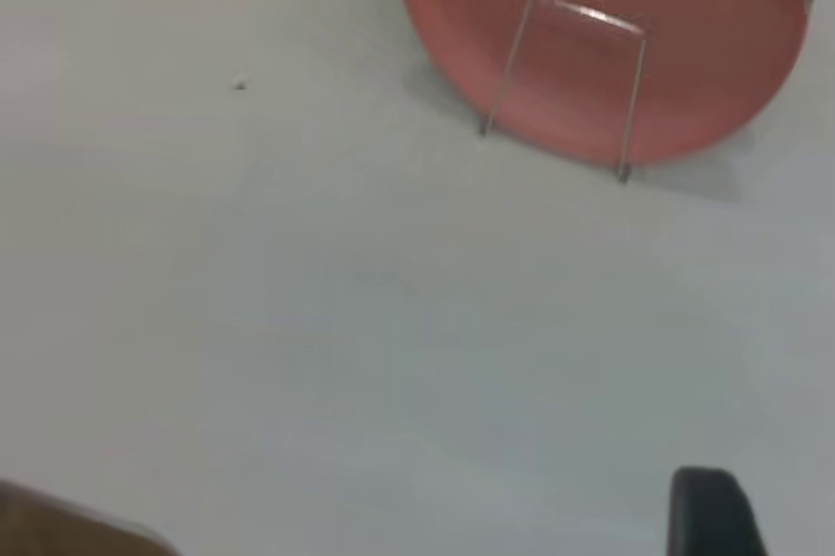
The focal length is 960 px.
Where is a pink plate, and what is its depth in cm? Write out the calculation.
Position in the image: (693, 41)
Edges: (424, 47), (801, 47)
Span in pixels = 801 - 424 = 377 px
Actual span ≈ 20.2 cm
Distance from the camera = focal length * actual span / span in pixels = 960 * 20.2 / 377 = 51.4 cm
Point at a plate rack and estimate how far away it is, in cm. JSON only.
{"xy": [635, 93], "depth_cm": 54.0}
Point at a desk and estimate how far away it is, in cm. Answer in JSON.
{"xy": [396, 356], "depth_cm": 46.7}
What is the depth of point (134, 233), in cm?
48.4
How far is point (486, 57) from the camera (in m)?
0.548
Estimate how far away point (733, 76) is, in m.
0.516
